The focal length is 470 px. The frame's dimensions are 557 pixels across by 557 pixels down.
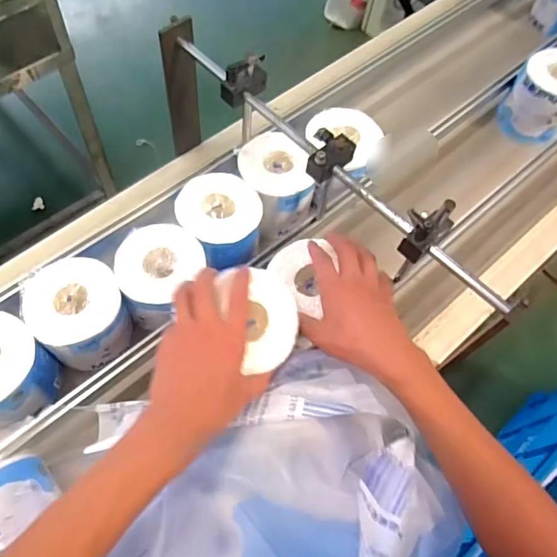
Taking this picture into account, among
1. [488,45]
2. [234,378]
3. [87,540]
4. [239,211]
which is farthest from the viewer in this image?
[488,45]

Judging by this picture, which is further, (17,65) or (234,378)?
(17,65)

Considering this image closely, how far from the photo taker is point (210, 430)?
39.4cm

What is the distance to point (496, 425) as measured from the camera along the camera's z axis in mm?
1607

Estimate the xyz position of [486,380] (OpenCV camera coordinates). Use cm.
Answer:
(66.3, 32.8, 155.0)

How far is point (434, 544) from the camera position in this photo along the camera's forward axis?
440mm

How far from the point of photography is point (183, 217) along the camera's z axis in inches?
24.49

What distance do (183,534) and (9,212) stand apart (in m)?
2.33

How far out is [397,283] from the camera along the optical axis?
607 millimetres

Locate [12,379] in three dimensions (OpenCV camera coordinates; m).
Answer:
(-0.298, 0.113, 0.501)

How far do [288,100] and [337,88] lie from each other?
98mm

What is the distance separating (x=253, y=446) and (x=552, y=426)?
1.17 metres

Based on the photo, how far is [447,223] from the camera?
51.2 centimetres

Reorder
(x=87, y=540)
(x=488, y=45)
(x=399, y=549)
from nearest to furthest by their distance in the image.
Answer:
(x=87, y=540), (x=399, y=549), (x=488, y=45)

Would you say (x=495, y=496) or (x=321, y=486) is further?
(x=321, y=486)

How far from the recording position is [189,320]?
43.5 centimetres

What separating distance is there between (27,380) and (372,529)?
1.309 feet

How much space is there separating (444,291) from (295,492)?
40.8 centimetres

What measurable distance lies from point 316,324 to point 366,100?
585mm

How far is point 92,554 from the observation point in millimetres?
291

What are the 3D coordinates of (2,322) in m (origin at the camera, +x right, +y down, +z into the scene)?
(-0.322, 0.052, 0.525)

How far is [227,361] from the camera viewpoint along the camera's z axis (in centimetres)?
42.6

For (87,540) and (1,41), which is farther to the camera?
(1,41)
